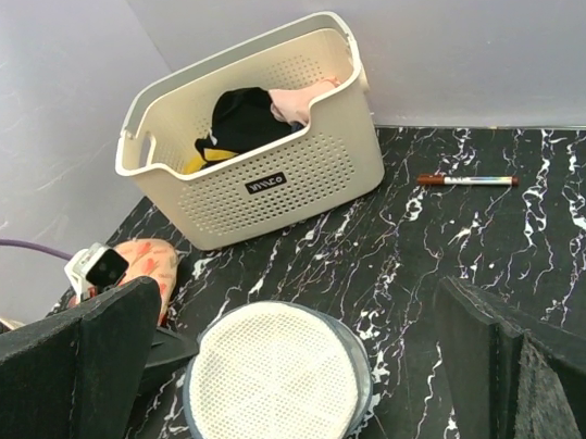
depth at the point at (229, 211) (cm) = 69.9
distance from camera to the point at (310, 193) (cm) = 69.5
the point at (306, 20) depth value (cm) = 76.4
